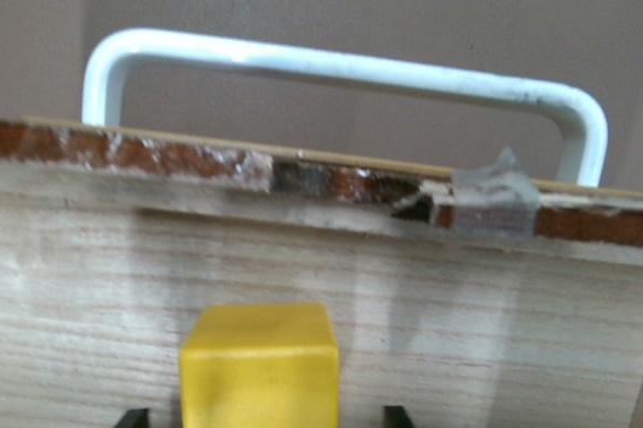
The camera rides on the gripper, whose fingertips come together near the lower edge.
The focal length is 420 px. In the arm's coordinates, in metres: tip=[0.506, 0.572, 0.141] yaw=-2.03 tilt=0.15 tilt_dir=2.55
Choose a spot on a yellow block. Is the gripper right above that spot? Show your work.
Yellow block: at (261, 394)
Spot straight below the gripper: (267, 417)
Gap right in the picture ≈ 0.001 m
Gap up in the picture ≈ 0.027 m
Picture right, in the arm's axes = (cos(yaw), sin(yaw)) = (cos(-2.03), sin(-2.03)) = (-0.443, -0.896)
Picture up, in the arm's axes = (-sin(yaw), cos(yaw)) = (0.896, -0.443)
Move = gap right × picture right + gap up × picture up = 0.001 × (-0.443, -0.896) + 0.027 × (0.896, -0.443) = (0.024, -0.013) m
New position = tip + move = (0.506, 0.572) + (0.024, -0.013) = (0.530, 0.559) m
Length of the move = √(0.024² + (-0.013)²) = 0.027 m
Lined up (within 0.02 m)? 0.027 ≥ 0.02, so no
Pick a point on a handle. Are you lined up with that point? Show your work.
Handle: at (348, 68)
Spot straight below the gripper: (267, 417)
Gap right in the picture ≈ 0.029 m
Gap up in the picture ≈ 0.125 m
Picture right, in the arm's axes = (cos(yaw), sin(yaw)) = (cos(-2.03), sin(-2.03)) = (-0.443, -0.896)
Picture up, in the arm's axes = (-sin(yaw), cos(yaw)) = (0.896, -0.443)
Move = gap right × picture right + gap up × picture up = 0.029 × (-0.443, -0.896) + 0.125 × (0.896, -0.443) = (0.099, -0.081) m
New position = tip + move = (0.506, 0.572) + (0.099, -0.081) = (0.605, 0.491) m
Length of the move = √(0.099² + (-0.081)²) = 0.128 m
Lined up (within 0.02 m)? 0.128 ≥ 0.02, so no
